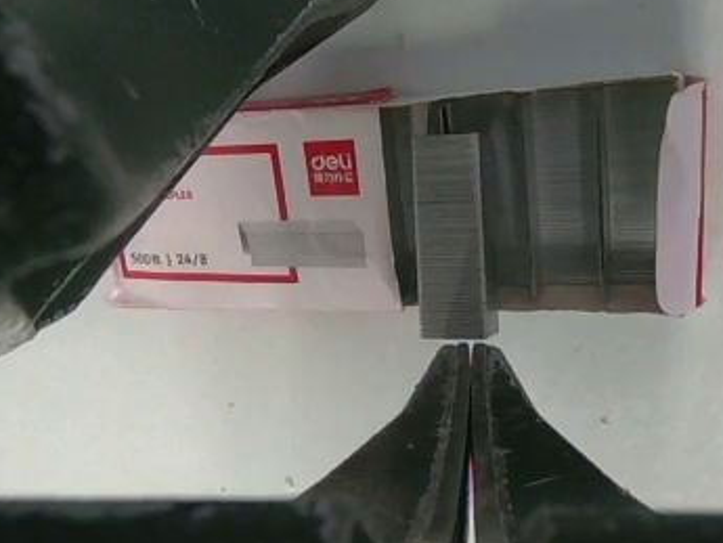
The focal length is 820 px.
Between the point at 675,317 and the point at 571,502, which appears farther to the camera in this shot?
the point at 675,317

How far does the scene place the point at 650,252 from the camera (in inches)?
5.14

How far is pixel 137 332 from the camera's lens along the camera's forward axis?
0.196 m

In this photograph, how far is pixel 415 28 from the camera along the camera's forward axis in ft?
0.477

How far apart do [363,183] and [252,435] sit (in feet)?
0.241

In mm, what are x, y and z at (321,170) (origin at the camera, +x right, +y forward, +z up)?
(-7, 151, 18)

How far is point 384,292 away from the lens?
153 mm

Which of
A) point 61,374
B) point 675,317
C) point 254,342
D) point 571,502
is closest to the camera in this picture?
point 571,502

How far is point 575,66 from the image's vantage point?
136 mm

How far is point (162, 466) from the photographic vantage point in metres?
0.207

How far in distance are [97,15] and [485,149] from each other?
0.081 meters

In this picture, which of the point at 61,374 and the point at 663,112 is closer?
the point at 663,112

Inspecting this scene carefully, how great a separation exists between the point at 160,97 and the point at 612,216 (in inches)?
3.31

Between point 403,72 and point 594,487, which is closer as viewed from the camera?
point 594,487

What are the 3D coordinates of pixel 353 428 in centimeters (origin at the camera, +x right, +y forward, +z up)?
(-0.1, 18.0, -3.4)

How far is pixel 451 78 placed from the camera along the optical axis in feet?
0.478

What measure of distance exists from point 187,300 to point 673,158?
0.101 metres

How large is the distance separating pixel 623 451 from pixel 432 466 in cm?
8.0

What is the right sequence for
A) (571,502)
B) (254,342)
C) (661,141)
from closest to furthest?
(571,502)
(661,141)
(254,342)

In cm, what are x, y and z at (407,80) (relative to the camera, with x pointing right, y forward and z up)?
(0.9, 14.9, 3.5)

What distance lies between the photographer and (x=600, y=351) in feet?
0.495

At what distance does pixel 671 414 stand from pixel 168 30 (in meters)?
0.115

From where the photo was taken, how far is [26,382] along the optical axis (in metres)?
0.216
